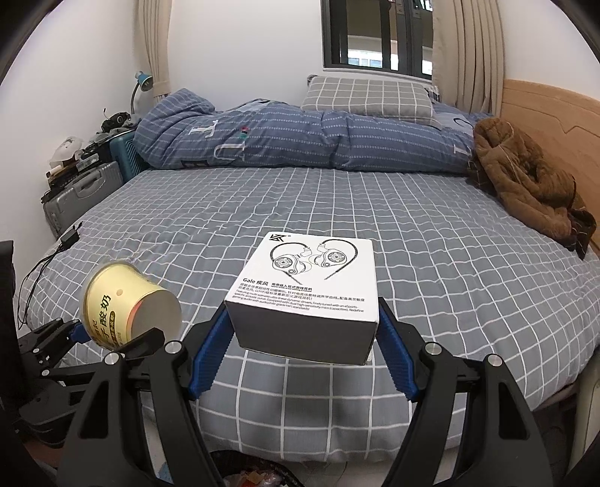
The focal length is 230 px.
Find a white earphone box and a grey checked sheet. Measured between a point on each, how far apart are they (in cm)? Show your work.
White earphone box: pixel (303, 298), depth ≈ 10.2 cm
Grey checked sheet: pixel (480, 283), depth ≈ 32.5 cm
Difference in the image plane ≈ 31.9 cm
Depth difference = 32.5 − 10.2 = 22.3 cm
Straight-line distance = √(difference in the image plane² + depth difference²) = √(31.9² + 22.3²) = 38.9 cm
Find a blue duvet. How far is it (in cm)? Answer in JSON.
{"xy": [182, 132], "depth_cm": 88.5}
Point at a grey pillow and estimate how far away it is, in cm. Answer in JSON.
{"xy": [405, 100], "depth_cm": 79.8}
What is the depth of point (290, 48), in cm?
93.8
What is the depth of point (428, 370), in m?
0.061
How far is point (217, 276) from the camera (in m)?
0.370
